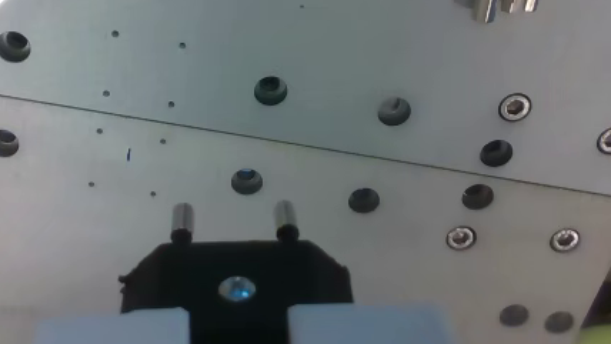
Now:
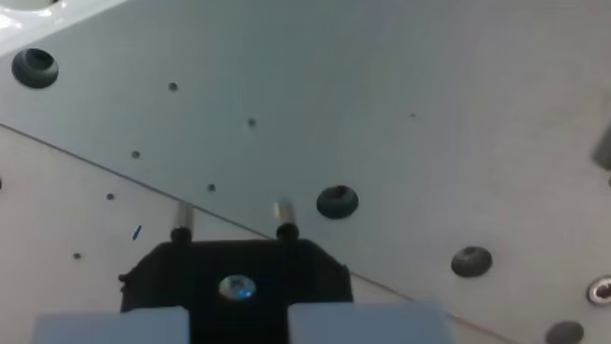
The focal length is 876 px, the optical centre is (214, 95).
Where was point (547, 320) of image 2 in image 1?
[477, 145]
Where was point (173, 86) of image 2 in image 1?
[115, 33]
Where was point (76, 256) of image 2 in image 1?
[91, 184]
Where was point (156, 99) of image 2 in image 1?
[105, 46]
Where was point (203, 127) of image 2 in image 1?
[148, 58]
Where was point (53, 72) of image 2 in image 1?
[28, 47]
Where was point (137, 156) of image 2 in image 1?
[108, 94]
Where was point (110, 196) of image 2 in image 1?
[99, 130]
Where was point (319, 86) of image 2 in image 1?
[222, 3]
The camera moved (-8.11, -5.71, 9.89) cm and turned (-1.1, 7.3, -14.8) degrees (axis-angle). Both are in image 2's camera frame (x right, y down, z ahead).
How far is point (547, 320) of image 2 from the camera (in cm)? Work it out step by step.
Same point in image 1: (477, 145)
Lens distortion: small
Without the rotation = (477, 145) rotated by (1.1, -7.3, 14.8) degrees = (342, 177)
Parallax in x = 342 - 547 = -205 px
Pixels from centre = 342 - 214 = 128 px
Depth = (focal length * move right - pixels from centre * move ahead) / parallax = (876 * (-8.11) - 128 * 9.89) / (-205) = (-7104.36 - 1265.92) / (-205) = -8370.28 / (-205) = 40.8 cm
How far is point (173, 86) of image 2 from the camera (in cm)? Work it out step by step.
Same point in image 1: (115, 33)
Lens distortion: small
Without the rotation = (115, 33) rotated by (1.1, -7.3, 14.8) degrees = (23, -24)
Parallax in x = 23 - 173 = -150 px
Pixels from centre = 23 - 214 = -191 px
Depth = (focal length * move right - pixels from centre * move ahead) / parallax = (876 * (-8.11) - (-191) * 9.89) / (-150) = (-7104.36 - (-1888.99)) / (-150) = -5215.37 / (-150) = 34.8 cm
